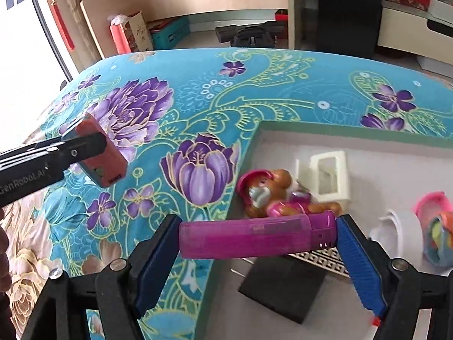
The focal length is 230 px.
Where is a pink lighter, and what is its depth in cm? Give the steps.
Pixel: (239, 238)
Edge pixels: (256, 218), (259, 256)
Apparent size = sqrt((259 - 256)**2 + (256 - 218)**2) = 38 px
Actual size ~ 1.9 cm
Depth = focal length * actual size / apparent size = 230 * 1.9 / 38 = 11.5 cm
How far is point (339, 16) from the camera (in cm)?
98.4
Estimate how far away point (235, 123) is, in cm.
28.4
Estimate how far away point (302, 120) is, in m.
0.274
